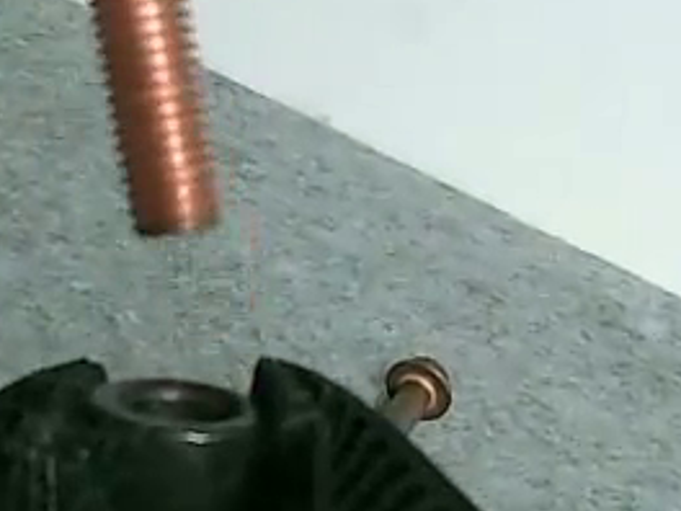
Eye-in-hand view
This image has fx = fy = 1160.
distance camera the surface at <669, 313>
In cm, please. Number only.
47
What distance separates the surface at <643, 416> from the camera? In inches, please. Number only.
16
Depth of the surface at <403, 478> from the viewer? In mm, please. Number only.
110
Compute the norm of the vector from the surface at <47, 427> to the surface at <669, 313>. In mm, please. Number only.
391
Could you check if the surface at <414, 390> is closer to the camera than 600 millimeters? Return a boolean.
True
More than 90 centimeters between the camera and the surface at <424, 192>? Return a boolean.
False
